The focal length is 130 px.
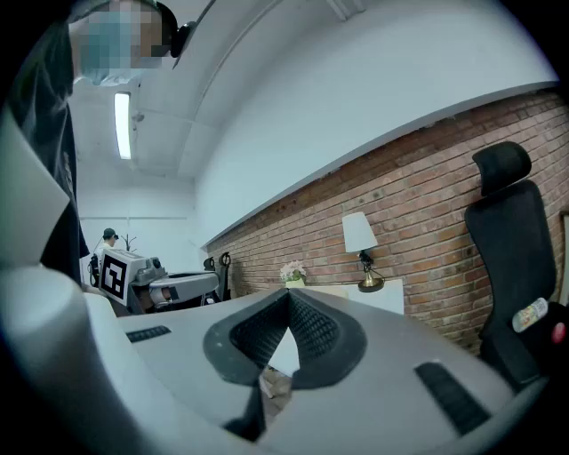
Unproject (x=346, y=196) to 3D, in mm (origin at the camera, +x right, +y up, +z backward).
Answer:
(361, 165, -758)

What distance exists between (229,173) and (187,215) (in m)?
2.08

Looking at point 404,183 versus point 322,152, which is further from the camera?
point 322,152

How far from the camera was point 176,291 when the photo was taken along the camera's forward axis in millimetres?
140

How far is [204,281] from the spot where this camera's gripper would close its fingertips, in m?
0.12

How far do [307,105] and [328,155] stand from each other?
0.48m

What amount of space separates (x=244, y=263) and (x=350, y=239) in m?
1.34

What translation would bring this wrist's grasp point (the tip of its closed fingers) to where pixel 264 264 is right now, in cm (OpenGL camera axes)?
(-21.0, -34.9, -119.1)

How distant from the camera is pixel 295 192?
1.02 metres

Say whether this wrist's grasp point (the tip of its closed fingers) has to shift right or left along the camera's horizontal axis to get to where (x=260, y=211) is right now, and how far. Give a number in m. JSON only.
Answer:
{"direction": "left", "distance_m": 0.245}

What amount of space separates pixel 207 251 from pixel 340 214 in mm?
2900

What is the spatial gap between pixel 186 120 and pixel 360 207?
2717 millimetres

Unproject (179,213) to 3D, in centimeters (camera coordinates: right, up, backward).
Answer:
(-247.5, 24.3, -261.9)

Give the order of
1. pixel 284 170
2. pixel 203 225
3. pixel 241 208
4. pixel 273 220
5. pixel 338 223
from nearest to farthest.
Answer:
1. pixel 338 223
2. pixel 284 170
3. pixel 273 220
4. pixel 241 208
5. pixel 203 225

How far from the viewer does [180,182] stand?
9.295 feet

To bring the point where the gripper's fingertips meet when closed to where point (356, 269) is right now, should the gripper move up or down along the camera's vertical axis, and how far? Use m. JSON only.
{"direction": "down", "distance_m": 0.214}

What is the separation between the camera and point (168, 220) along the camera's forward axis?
2416mm

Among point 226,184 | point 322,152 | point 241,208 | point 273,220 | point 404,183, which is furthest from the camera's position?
point 226,184

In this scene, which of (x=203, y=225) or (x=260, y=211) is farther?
(x=203, y=225)

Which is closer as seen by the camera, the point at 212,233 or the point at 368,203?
the point at 368,203

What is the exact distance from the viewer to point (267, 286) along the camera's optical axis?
1277 millimetres

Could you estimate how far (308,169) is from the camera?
770mm

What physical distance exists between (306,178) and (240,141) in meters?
1.11

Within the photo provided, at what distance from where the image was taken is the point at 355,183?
71.6cm

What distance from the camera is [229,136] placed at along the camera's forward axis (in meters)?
1.62

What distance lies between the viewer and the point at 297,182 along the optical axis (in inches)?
32.94

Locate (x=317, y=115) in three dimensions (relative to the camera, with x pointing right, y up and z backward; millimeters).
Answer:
(202, 700, -709)
